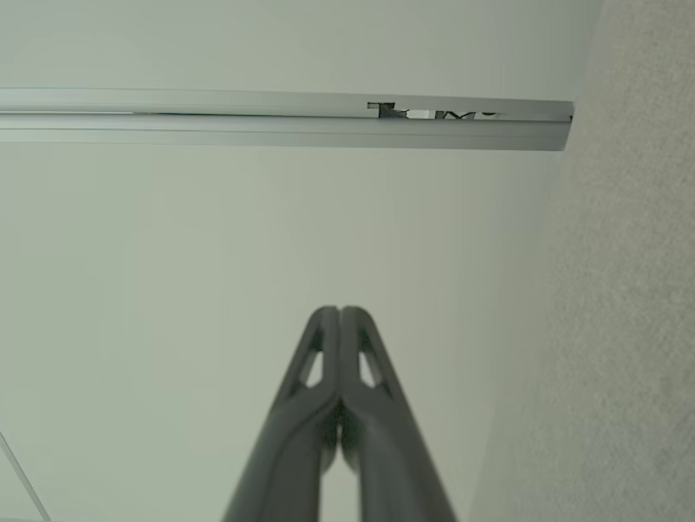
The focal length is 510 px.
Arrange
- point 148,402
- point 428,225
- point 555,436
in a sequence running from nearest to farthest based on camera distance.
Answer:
1. point 555,436
2. point 428,225
3. point 148,402

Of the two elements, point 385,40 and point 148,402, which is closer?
point 385,40

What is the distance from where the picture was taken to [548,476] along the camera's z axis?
0.352 metres

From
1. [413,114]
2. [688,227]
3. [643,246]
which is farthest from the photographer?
[413,114]

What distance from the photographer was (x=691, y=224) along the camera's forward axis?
0.695ft

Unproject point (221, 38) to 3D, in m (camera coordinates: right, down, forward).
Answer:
(-0.153, -0.267, 0.614)

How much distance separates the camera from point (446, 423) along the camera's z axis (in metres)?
0.959

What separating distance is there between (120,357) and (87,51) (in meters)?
0.512

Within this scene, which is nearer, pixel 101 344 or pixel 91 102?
pixel 91 102

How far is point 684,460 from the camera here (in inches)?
8.08

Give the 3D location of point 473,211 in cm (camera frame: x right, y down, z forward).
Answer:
(17.6, -7.1, 71.1)

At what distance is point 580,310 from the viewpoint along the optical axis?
0.315m

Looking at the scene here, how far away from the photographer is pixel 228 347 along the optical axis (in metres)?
0.867

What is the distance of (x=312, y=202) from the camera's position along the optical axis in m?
0.717

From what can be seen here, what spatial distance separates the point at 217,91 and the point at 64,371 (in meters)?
0.617

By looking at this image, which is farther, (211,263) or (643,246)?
(211,263)

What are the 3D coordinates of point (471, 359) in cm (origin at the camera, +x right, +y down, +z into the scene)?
(21.3, 16.9, 86.0)

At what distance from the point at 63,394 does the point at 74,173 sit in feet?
1.570

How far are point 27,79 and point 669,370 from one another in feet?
2.506

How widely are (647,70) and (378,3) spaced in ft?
1.312

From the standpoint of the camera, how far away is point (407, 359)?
0.859 metres

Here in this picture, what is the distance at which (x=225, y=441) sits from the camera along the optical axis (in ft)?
3.300

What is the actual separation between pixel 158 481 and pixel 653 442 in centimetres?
111.1
